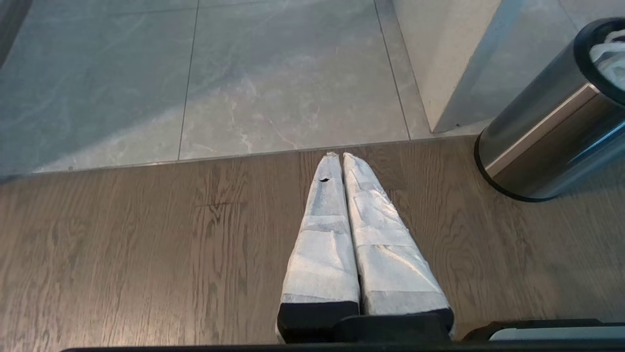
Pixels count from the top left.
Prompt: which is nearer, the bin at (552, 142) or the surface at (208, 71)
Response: The nearer one is the bin at (552, 142).

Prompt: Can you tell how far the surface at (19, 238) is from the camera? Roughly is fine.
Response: 74 centimeters.

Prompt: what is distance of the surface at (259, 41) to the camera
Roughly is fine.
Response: It's about 101 centimeters away.

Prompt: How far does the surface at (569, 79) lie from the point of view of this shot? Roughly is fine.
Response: It's roughly 52 centimeters from the lens.

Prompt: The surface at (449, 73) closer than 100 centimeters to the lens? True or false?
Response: true

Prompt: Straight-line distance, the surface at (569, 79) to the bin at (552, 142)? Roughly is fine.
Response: Straight line: 13 centimeters.

